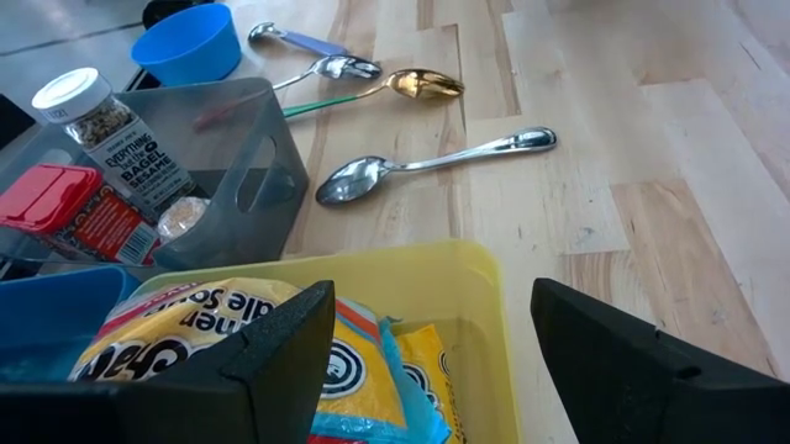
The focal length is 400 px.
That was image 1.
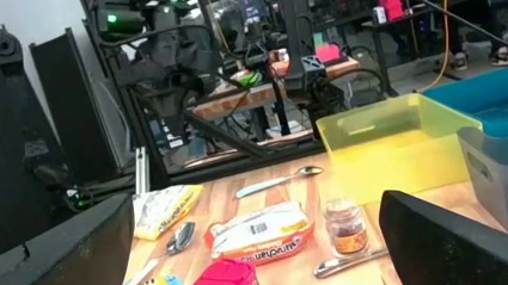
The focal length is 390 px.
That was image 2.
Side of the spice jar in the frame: right.
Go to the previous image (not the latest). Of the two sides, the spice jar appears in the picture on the left.
